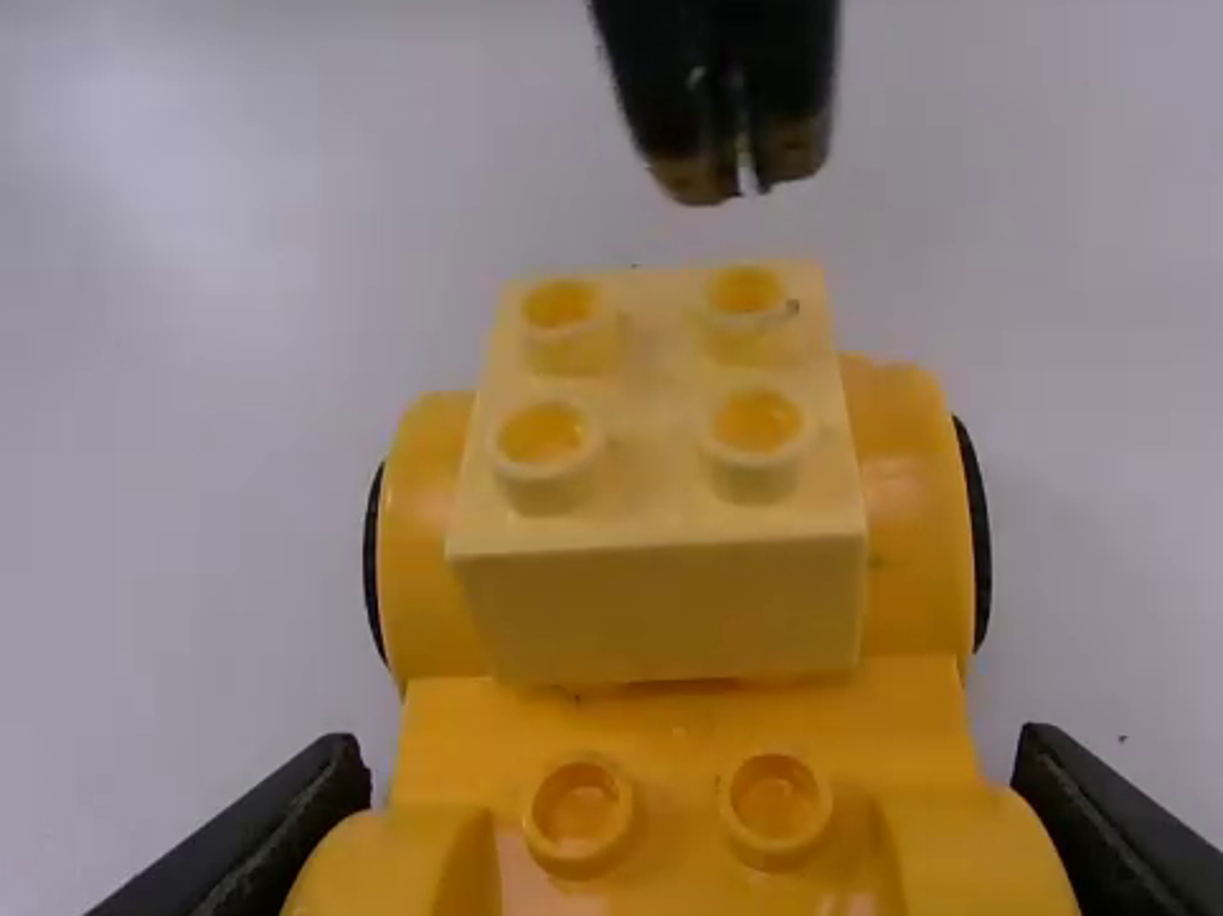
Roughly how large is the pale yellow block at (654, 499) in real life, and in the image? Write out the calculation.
Real size ≈ 3.8 cm
Edge pixels: (640, 272), (666, 680)
Size in pixels = sqrt((666 - 640)^2 + (680 - 272)^2) = 409 px
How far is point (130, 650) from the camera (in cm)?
12.2
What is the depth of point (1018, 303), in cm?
15.4
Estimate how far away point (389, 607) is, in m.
0.097
